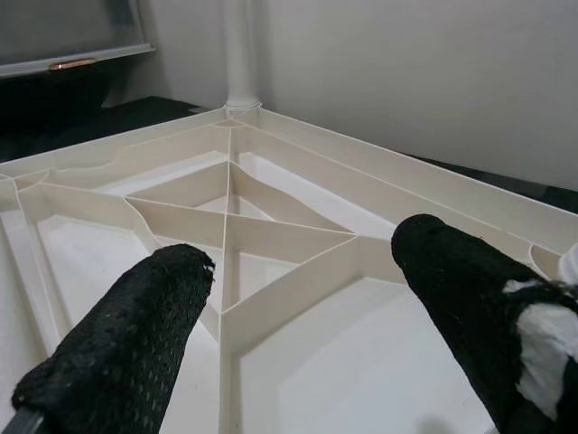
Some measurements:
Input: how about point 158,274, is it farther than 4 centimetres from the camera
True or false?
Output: True
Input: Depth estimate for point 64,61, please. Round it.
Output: Roughly 56 centimetres.
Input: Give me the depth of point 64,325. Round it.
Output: Somewhere near 21 centimetres.
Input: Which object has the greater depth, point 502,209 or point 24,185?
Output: Point 24,185 is further away.
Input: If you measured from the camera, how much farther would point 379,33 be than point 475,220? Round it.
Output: 18 centimetres farther.
